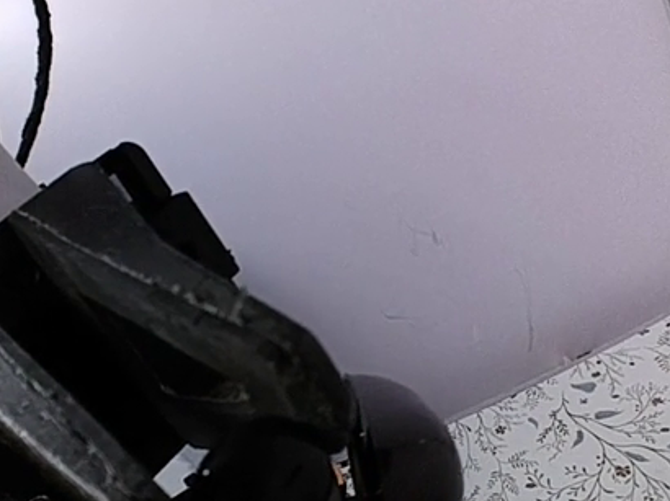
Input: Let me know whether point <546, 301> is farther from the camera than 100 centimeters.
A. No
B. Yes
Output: A
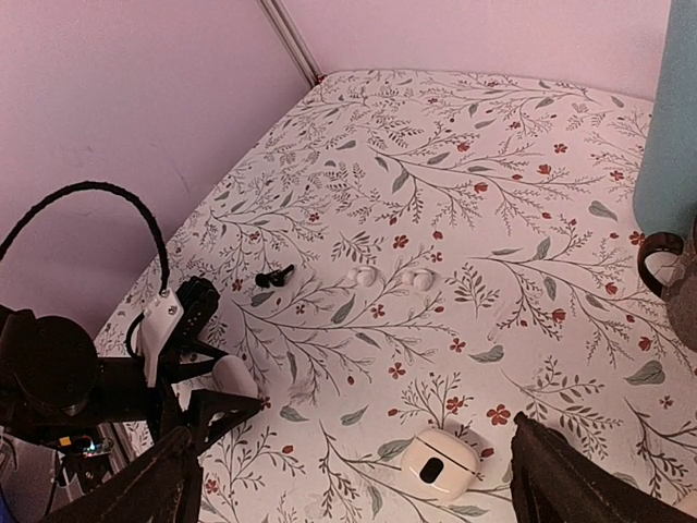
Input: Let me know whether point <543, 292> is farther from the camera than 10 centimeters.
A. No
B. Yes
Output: B
